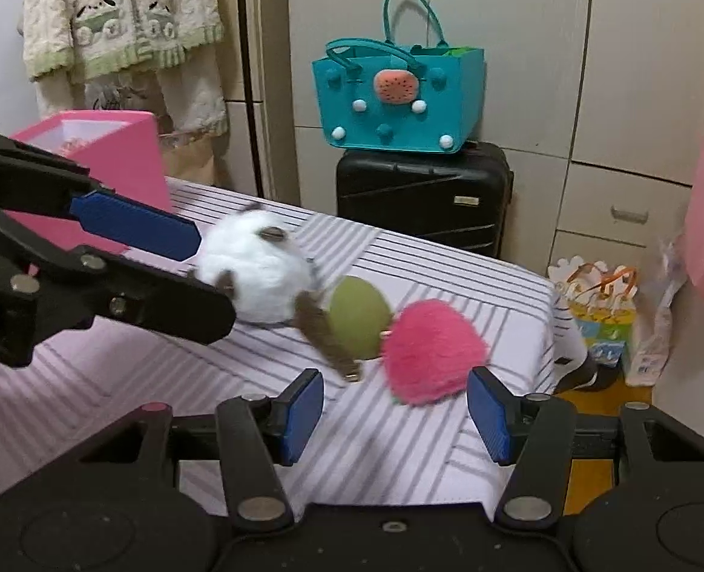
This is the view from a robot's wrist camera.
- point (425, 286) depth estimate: 12.7 inches
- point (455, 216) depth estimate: 33.3 inches
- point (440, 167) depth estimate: 32.2 inches
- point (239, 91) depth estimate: 48.6 inches
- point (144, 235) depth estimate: 6.3 inches
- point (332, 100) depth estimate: 33.0 inches
